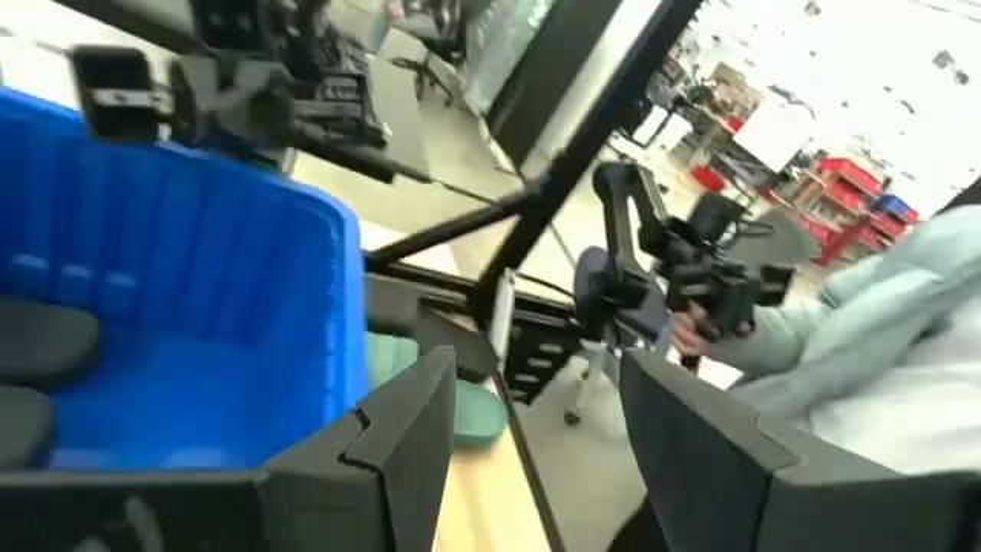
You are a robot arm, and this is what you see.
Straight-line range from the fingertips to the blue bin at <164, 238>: 43.2 cm.
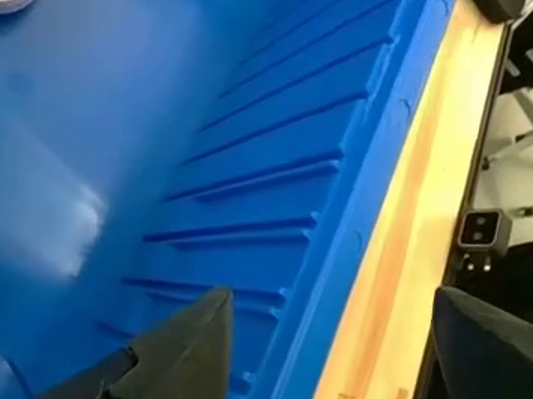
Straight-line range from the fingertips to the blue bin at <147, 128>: 27.6 cm.
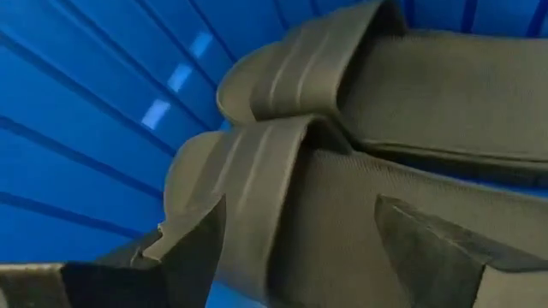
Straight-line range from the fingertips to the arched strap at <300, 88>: 6.0 cm.
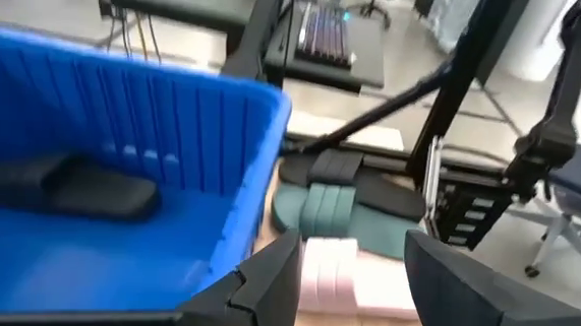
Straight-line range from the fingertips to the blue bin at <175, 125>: 42.4 cm.
